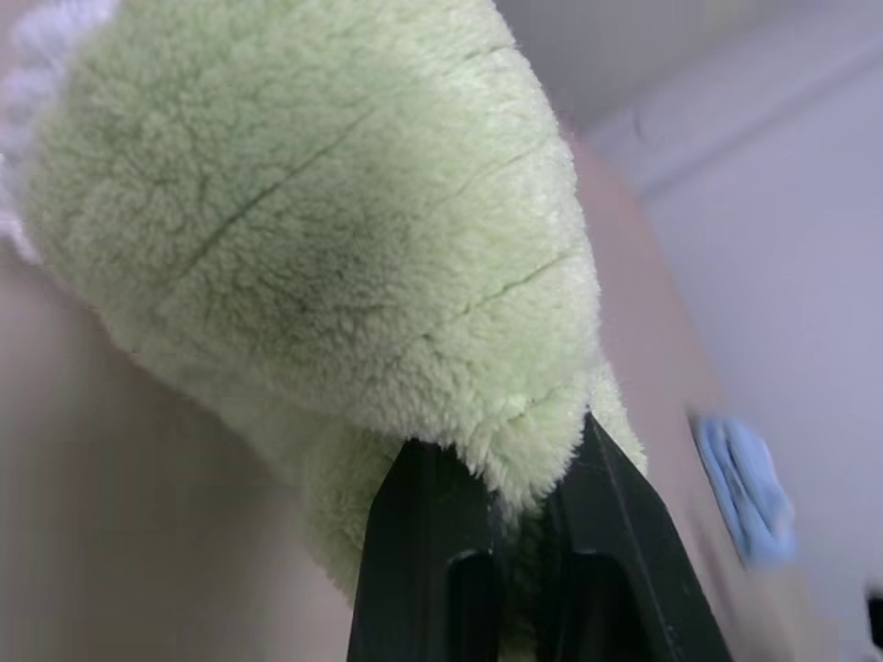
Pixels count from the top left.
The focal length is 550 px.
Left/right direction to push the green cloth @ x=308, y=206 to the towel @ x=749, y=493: right.
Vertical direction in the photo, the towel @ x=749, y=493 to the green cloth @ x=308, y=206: up.
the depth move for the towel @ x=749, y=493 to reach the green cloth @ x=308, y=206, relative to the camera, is closer
